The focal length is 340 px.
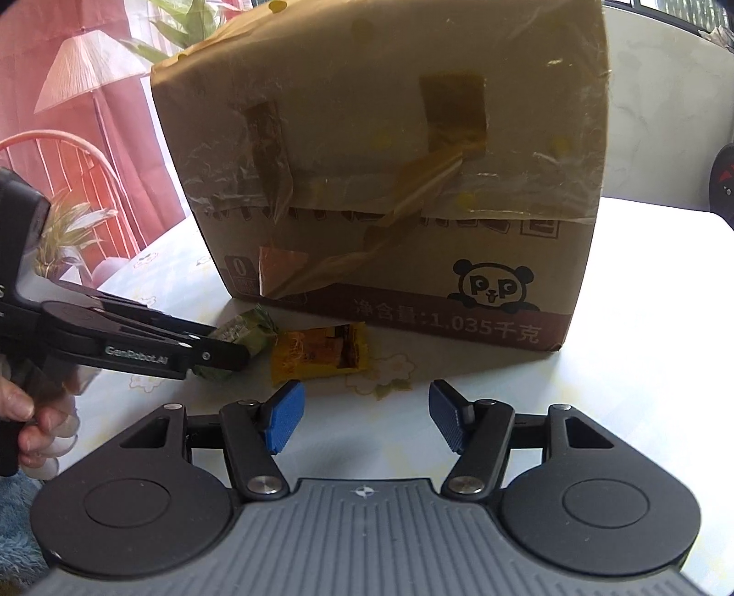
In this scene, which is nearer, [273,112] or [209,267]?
[273,112]

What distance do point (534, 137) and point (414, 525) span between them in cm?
15.1

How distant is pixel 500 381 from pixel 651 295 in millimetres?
172

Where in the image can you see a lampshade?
[87,68]

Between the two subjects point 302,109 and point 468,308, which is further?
point 468,308

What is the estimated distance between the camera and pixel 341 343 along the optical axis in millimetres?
230

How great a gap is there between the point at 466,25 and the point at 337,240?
0.456 ft

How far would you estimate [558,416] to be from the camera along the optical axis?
0.259 ft

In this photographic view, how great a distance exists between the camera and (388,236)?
0.177 meters

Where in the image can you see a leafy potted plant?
(69, 229)

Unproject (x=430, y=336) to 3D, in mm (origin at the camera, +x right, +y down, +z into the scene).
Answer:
(45, 23, 237)

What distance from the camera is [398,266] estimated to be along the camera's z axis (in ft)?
0.682

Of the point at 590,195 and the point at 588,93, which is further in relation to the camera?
the point at 590,195

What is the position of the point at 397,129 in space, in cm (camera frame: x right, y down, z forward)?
(1.5, -8.4, 15.0)

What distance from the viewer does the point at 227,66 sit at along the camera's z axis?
0.151 meters

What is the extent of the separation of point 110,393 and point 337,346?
8.66 inches

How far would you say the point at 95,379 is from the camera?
25.9 cm

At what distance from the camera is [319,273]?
17.9cm

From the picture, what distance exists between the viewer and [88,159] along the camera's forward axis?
384 mm
